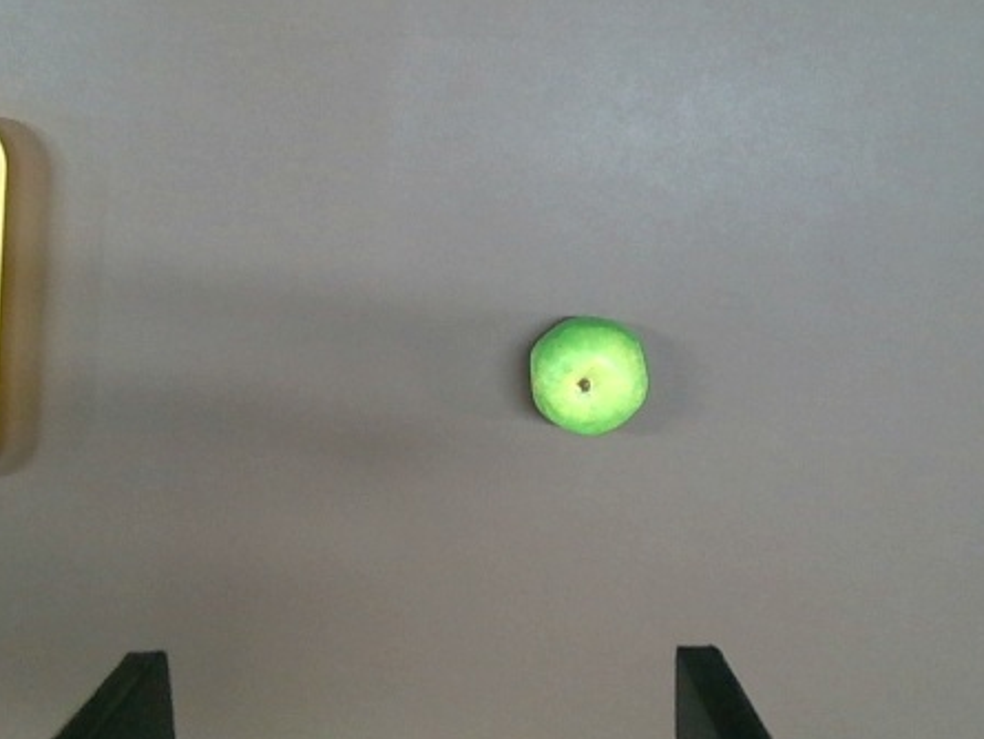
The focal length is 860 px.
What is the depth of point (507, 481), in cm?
63.1
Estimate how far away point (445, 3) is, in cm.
57.0
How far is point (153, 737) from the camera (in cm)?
14.1
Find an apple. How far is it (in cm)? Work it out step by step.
Pixel: (591, 372)
Opposite edges: (529, 376), (648, 376)
Size in pixels = 648 - 529 = 119 px
Physical size ≈ 7.7 cm
Depth = focal length × physical size / size in pixels = 860 × 7.7 / 119 = 55.6 cm
